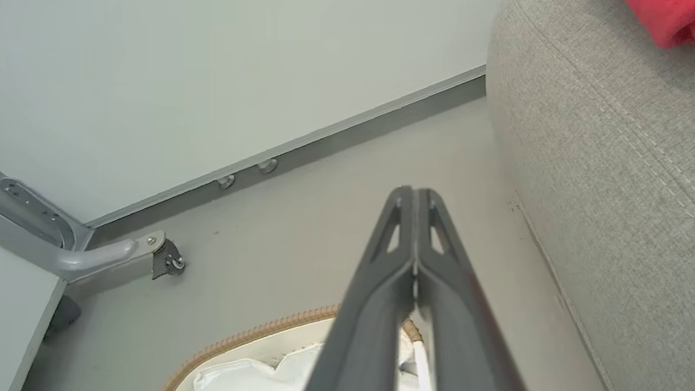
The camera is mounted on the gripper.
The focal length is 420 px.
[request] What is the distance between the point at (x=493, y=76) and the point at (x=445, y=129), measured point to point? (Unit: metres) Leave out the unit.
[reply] 0.407
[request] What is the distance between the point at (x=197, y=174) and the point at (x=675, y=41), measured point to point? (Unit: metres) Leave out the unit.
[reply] 0.831
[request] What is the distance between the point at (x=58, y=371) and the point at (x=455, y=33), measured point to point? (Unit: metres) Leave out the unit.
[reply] 0.945
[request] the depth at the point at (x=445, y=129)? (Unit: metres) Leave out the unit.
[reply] 0.779
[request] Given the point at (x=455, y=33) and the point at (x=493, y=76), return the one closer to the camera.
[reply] point at (x=493, y=76)
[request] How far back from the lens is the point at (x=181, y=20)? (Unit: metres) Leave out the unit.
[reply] 0.655
